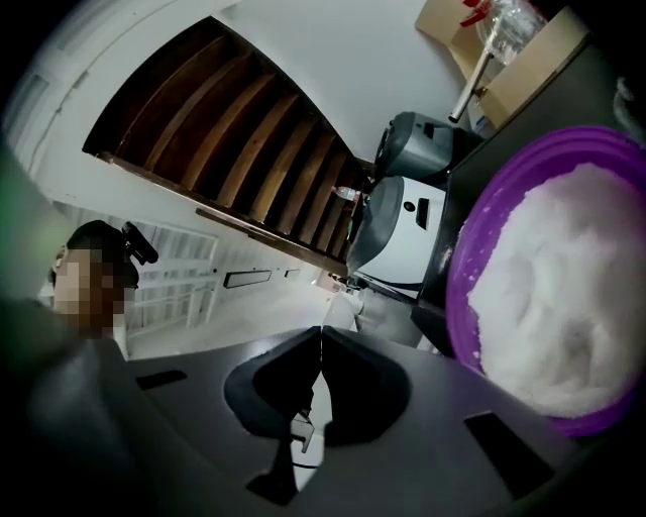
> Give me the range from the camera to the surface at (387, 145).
The camera sees the surface at (387, 145) at a depth of 33.0 inches.
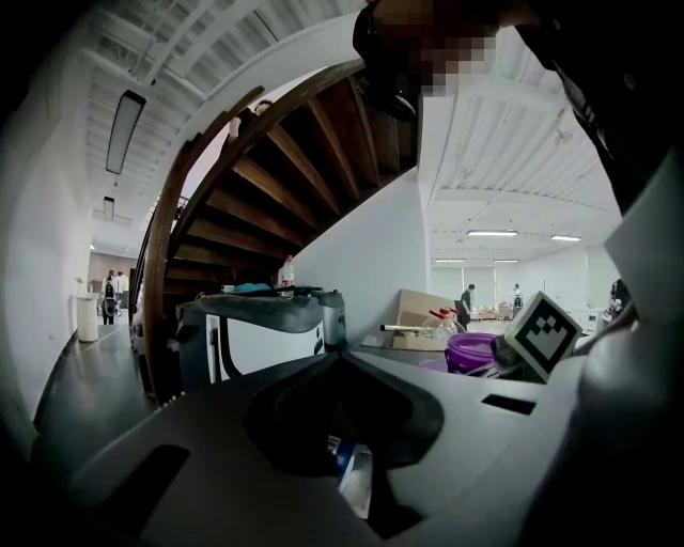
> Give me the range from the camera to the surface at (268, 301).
The camera sees the surface at (268, 301) at a depth of 23.2 inches.
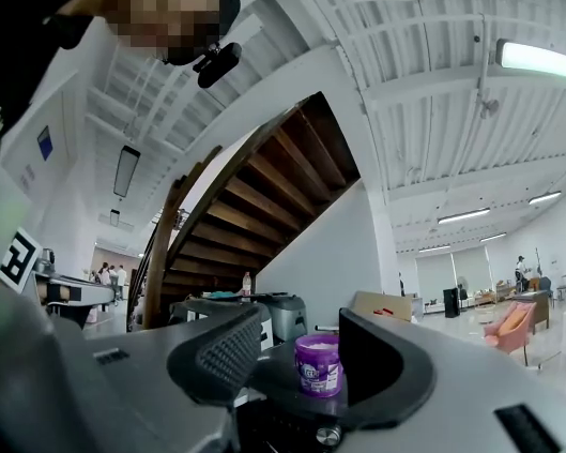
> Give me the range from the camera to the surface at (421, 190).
The camera sees the surface at (421, 190) at a depth of 73.7 inches.
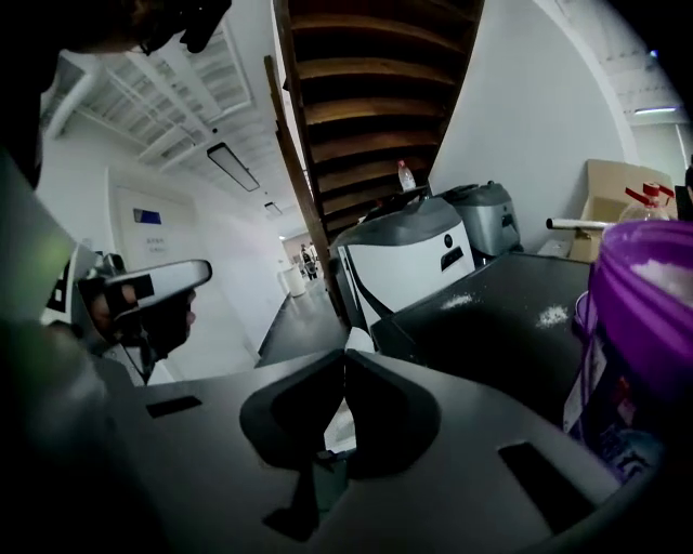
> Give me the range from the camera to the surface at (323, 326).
The camera sees the surface at (323, 326) at a depth of 83.9 inches.
